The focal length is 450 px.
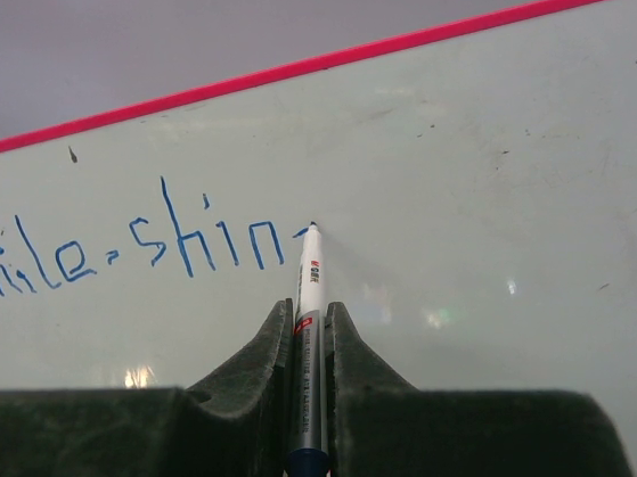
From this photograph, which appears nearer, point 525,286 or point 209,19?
point 525,286

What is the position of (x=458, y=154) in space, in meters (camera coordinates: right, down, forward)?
(0.058, -0.035, 0.183)

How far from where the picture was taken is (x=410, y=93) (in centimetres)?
18.2

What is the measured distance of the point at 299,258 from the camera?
0.203 metres

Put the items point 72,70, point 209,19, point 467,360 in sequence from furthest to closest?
point 72,70
point 209,19
point 467,360

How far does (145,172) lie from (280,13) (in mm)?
352

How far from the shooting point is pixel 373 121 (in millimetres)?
186

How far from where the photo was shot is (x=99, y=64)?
0.605 m

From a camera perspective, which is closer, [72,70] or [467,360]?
[467,360]

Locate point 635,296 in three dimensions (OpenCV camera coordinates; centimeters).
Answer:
(13.6, 2.5, 18.5)

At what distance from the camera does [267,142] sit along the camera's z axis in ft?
0.639

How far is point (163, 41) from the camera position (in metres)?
0.552

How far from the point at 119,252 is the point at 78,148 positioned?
0.167 feet

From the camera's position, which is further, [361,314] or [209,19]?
[209,19]

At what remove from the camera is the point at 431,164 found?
18.6 centimetres

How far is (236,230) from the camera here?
0.205 m

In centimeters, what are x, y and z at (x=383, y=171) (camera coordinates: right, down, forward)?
(2.8, -2.8, 18.9)

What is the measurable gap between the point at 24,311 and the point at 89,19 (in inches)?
18.09

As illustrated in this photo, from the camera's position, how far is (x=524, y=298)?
0.192 m

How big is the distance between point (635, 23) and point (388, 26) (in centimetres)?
33.4

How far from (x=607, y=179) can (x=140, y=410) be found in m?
0.197

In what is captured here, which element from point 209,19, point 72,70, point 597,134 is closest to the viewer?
point 597,134

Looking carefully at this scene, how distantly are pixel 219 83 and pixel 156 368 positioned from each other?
14.5 cm
